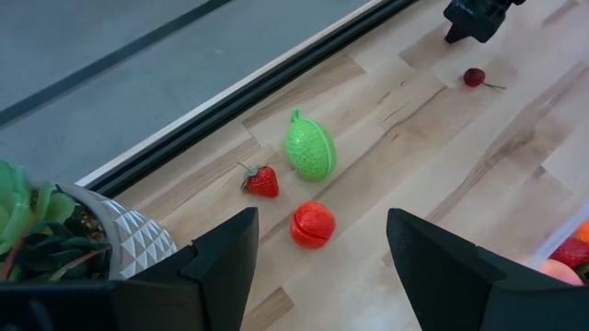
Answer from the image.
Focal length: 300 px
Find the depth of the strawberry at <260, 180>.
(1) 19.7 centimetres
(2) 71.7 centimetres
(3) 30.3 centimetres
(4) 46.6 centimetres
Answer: (3)
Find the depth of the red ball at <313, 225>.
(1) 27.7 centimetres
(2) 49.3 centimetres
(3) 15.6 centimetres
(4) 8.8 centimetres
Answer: (1)
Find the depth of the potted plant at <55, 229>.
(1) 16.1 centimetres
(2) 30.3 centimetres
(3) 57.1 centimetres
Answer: (1)
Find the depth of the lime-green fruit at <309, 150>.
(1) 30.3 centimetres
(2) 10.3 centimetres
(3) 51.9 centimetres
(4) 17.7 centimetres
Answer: (1)
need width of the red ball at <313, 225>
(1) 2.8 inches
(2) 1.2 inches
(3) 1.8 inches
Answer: (3)
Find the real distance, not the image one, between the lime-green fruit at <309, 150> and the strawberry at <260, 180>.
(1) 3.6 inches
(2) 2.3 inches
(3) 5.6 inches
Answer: (2)
